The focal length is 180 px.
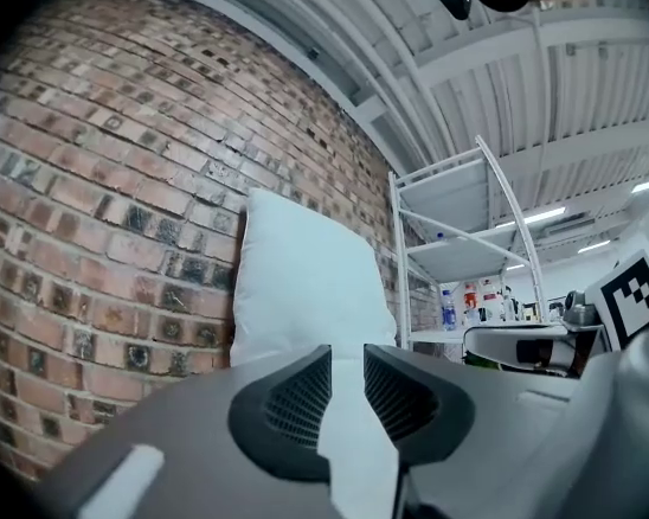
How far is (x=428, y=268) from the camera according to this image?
1.078 meters

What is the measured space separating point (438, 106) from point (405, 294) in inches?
73.57

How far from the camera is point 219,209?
0.382 meters

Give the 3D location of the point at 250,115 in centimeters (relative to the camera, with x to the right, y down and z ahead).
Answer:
(-25.5, -47.0, 47.9)

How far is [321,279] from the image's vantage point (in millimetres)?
297

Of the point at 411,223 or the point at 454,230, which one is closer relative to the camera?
the point at 454,230

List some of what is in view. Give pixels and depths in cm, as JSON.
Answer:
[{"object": "cushion", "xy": [304, 287], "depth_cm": 27.1}]

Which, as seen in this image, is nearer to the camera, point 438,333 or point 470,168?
point 438,333

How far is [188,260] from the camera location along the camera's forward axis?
0.320 meters

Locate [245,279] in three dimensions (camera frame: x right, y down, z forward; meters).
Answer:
(-0.118, 0.029, 0.260)

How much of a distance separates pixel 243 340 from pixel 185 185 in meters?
0.355

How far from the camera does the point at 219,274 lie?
359 mm

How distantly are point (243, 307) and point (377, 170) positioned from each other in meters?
1.195

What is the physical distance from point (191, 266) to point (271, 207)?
20.0cm

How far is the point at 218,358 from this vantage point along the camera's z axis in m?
0.314

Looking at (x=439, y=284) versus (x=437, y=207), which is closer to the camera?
(x=437, y=207)

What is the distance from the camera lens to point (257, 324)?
8.73 inches

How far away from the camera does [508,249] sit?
2.222ft
